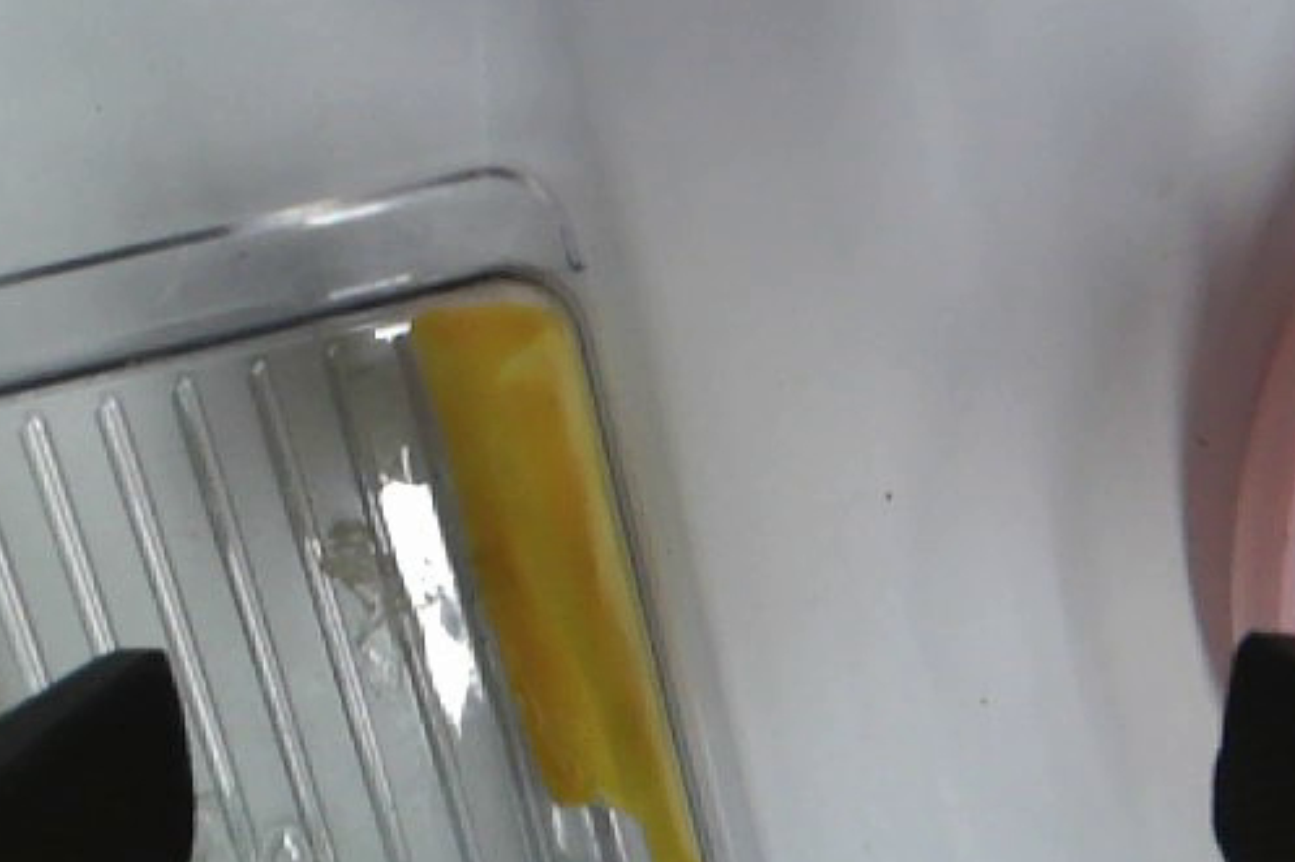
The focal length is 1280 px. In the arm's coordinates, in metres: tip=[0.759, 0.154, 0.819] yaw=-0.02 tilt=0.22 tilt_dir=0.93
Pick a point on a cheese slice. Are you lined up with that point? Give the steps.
Cheese slice: at (566, 613)
Spot straight below the gripper: (623, 492)
Error right in the image ≈ -0.010 m
Error up in the image ≈ -0.016 m
Image right, in the arm's axes = (cos(yaw), sin(yaw)) = (cos(-0.02), sin(-0.02)) = (1.000, -0.020)
Image up, in the arm's axes = (-sin(yaw), cos(yaw)) = (0.020, 1.000)
Move = error right × image right + error up × image up = -0.010 × (1.000, -0.020) + (-0.016) × (0.020, 1.000) = (-0.010, -0.016) m
Target = tip + move = (0.759, 0.154) + (-0.010, -0.016) = (0.749, 0.138) m
Length of the move = √((-0.010)² + (-0.016)²) = 0.019 m
Lined up (within 0.02 m)? 0.019 < 0.02, so yes
